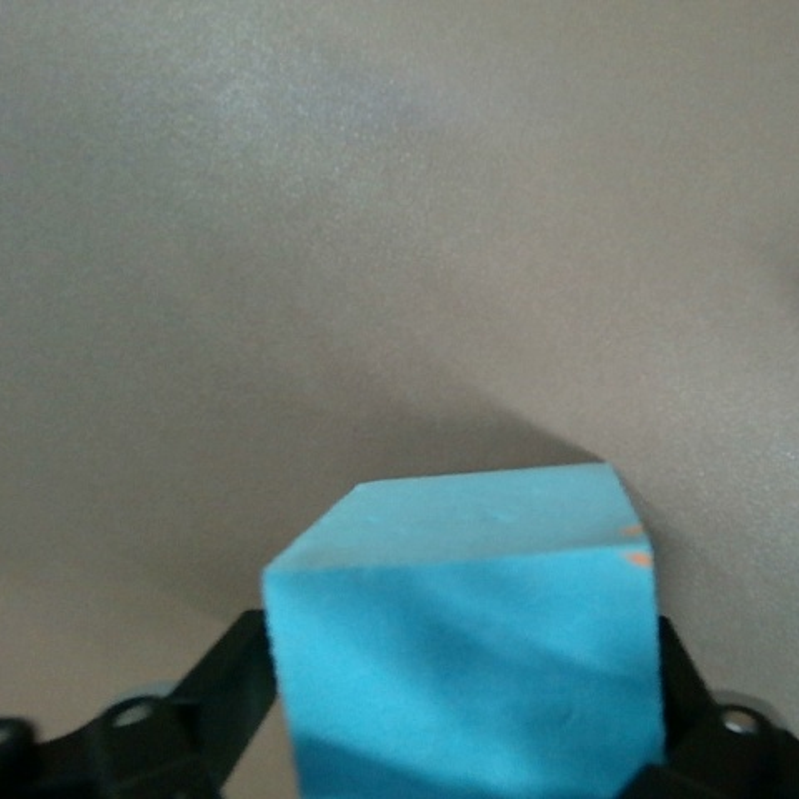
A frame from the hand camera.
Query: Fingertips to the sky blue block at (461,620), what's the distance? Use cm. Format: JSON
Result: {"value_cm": 7}
